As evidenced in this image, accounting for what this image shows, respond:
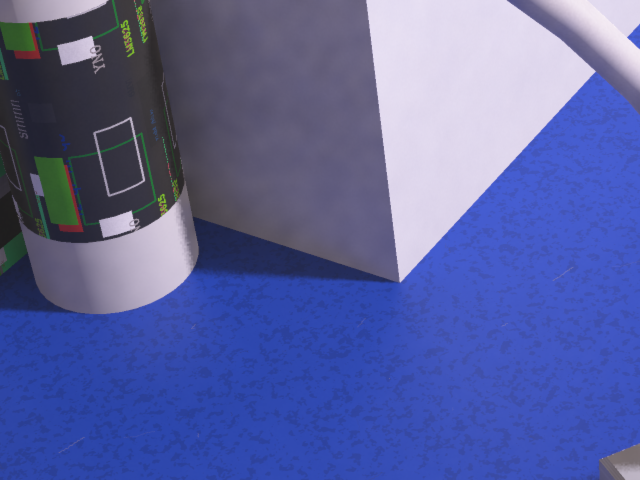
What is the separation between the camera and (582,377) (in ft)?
2.450

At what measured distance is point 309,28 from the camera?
0.750 metres

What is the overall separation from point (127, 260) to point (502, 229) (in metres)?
0.169

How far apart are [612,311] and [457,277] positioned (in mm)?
71

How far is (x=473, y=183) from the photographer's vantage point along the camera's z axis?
84.4cm

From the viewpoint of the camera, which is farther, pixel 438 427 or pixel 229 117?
pixel 229 117

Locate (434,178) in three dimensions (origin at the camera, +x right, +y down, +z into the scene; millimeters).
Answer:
(50, -27, 810)

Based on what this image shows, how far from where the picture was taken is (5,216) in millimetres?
839

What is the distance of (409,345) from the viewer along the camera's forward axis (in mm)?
775

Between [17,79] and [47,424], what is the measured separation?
143 mm

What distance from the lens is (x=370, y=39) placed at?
2.409 ft

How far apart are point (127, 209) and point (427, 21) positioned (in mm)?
150

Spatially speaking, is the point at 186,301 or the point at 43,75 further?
the point at 186,301

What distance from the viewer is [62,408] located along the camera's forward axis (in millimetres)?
770

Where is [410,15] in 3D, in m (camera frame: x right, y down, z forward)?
(0.037, -0.092, 0.755)

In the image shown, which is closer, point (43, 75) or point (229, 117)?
point (43, 75)

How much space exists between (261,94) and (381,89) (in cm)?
6.4

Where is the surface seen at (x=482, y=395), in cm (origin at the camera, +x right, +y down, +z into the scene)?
(6.6, 6.3, 74.5)

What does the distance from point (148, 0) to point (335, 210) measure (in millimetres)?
123

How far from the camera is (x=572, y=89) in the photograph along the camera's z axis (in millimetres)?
907

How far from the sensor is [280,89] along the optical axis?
78.1 centimetres
